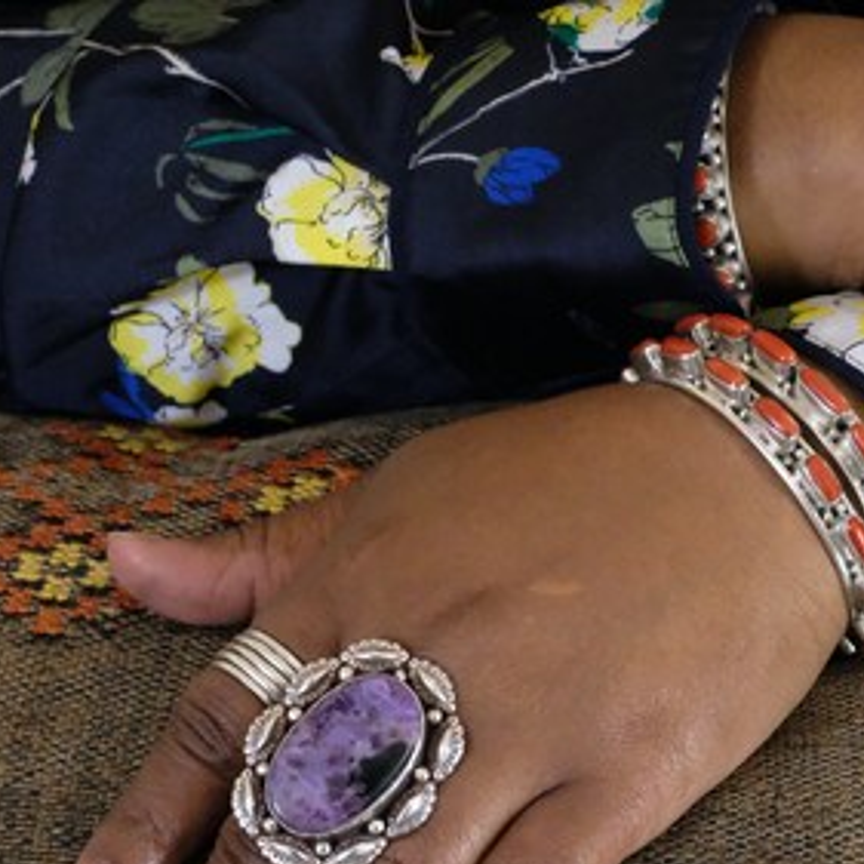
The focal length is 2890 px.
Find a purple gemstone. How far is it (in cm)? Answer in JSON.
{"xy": [345, 754], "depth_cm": 51.1}
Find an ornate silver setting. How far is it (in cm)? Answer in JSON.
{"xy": [388, 800], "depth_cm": 50.9}
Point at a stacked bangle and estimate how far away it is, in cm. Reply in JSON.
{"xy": [807, 459], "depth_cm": 55.4}
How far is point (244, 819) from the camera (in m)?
0.512
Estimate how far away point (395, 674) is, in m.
0.520
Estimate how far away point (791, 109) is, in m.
0.601
